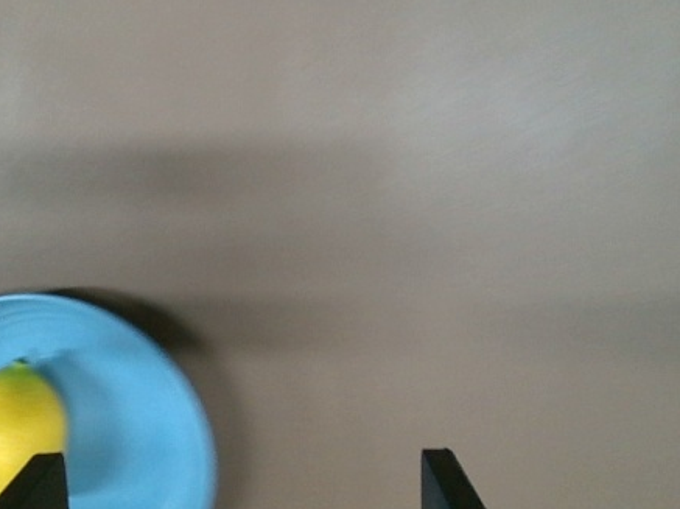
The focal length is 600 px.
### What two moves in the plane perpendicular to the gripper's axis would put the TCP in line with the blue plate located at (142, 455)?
7.3 cm to the left; 9.2 cm down

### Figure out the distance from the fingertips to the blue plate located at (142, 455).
22.0 cm

